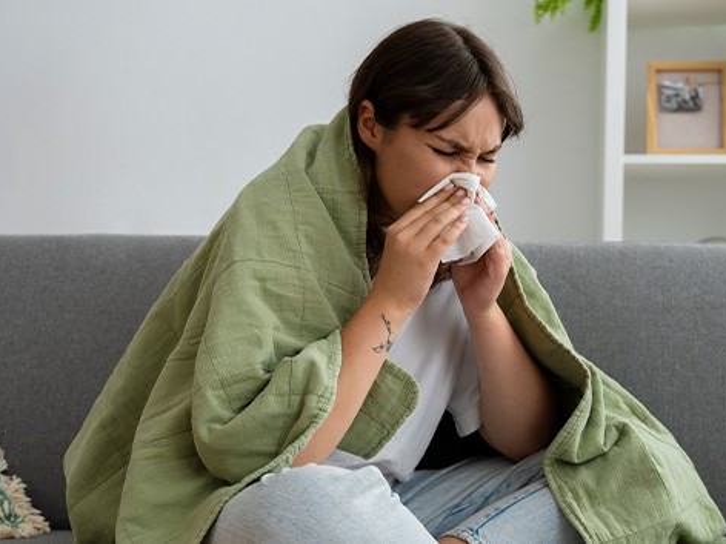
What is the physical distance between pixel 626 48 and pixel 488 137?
5.30ft

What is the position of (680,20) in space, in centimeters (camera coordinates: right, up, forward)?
(71, 56, 298)

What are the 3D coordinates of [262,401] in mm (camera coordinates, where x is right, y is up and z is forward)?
(-105, -135, 1407)

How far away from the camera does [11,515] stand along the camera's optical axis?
6.22 feet

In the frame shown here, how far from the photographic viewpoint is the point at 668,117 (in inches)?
113

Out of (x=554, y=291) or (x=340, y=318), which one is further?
(x=554, y=291)

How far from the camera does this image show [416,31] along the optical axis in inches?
63.3

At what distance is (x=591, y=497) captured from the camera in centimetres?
157

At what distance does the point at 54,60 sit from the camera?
3252 millimetres

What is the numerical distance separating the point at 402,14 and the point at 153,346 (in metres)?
1.66

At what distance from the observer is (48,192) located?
10.7ft

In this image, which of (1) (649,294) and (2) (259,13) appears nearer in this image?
(1) (649,294)

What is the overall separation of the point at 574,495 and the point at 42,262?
35.9 inches

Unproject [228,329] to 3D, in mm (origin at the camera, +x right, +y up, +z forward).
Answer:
(-145, -62, 1454)

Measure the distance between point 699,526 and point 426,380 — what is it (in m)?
0.38

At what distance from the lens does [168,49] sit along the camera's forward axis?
10.5 ft

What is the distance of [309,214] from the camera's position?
62.6 inches

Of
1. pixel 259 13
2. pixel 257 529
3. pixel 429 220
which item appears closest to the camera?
pixel 257 529

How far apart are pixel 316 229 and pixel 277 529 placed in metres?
0.44

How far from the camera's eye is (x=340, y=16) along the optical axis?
3.14 m

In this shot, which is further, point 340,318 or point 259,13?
point 259,13

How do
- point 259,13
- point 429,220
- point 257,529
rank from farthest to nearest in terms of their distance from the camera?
1. point 259,13
2. point 429,220
3. point 257,529

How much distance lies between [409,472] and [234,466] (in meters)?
0.30
